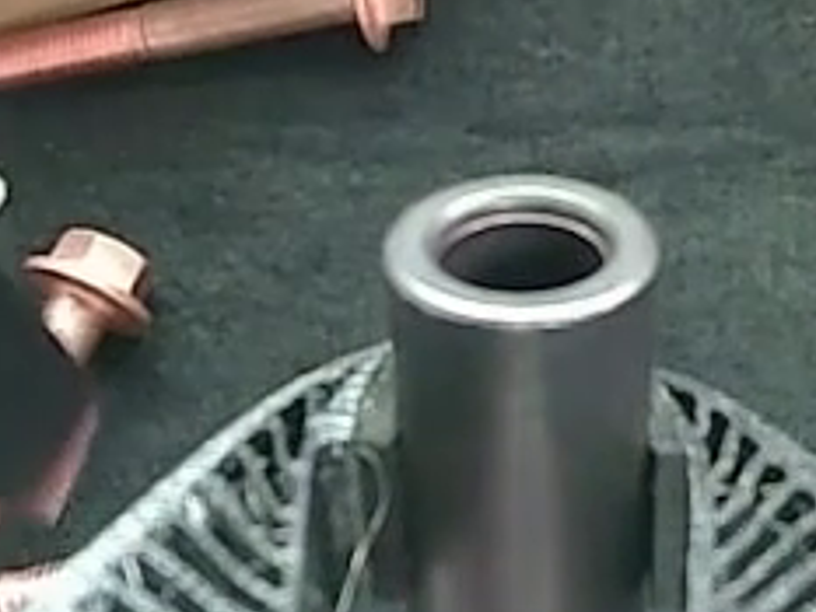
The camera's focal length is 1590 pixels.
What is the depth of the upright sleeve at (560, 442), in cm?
12.0
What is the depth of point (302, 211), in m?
0.27
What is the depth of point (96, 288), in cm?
24.9
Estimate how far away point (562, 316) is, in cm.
10.7
